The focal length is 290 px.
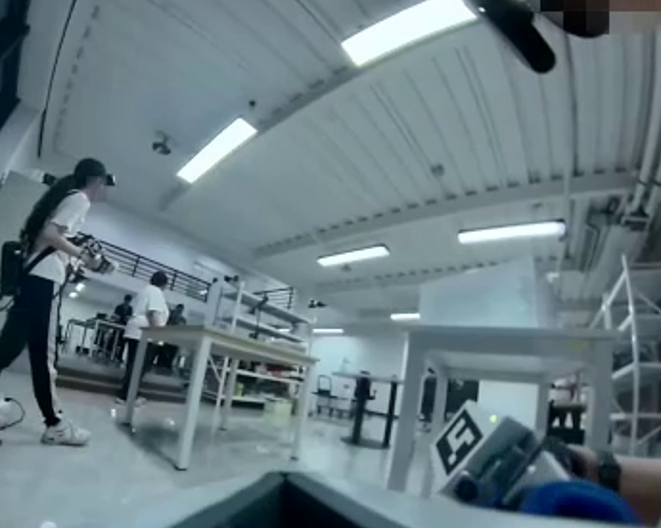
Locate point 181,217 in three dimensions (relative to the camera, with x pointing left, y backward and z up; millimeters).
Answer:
(2200, -4043, 788)

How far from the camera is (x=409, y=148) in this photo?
9.178ft

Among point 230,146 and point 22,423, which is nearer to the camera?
point 22,423

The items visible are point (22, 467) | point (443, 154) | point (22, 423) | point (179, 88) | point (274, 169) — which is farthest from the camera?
point (274, 169)

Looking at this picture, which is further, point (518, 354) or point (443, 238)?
point (443, 238)

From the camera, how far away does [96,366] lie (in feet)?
7.877

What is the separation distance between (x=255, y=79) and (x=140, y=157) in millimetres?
1743

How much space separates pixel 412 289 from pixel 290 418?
292.9 centimetres

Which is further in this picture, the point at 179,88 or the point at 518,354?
the point at 179,88

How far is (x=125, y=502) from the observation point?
1.928ft

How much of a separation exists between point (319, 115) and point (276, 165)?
0.791 metres

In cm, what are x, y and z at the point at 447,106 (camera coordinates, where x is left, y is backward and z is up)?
(-97.3, -232.6, 131.0)

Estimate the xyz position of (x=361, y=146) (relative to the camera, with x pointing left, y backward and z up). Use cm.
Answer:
(-30.9, -283.5, 113.3)

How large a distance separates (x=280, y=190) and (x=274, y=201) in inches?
9.75

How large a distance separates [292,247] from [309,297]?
3.563ft

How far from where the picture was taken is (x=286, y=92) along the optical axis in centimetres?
233.5

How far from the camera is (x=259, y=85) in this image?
7.440 ft

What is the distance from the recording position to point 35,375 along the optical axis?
85.8 cm

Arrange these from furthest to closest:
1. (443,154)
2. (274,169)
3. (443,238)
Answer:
(443,238), (274,169), (443,154)

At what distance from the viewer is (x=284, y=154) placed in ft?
9.769

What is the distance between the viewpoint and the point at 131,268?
484.5cm

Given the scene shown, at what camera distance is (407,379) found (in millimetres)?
748

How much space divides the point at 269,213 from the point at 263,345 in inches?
105.52
